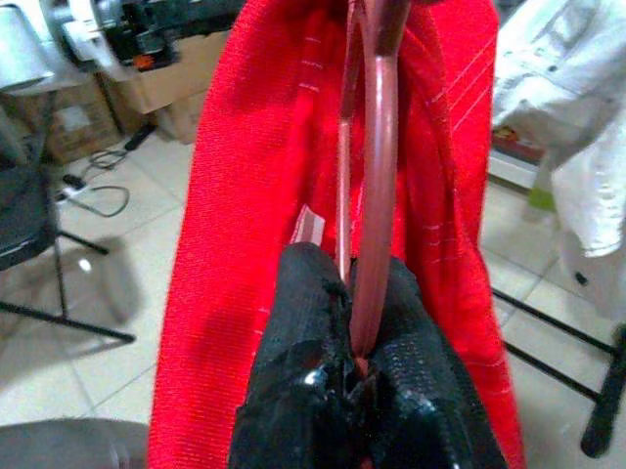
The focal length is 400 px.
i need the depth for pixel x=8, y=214 I'd say 87.5 cm.
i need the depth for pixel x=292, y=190 I'd say 12.7 cm.
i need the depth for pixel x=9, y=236 I'd say 82.6 cm.
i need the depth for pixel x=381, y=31 I'd say 5.5 cm.
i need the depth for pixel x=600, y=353 I'd say 92.6 cm.
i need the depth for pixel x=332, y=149 I'd say 13.3 cm.
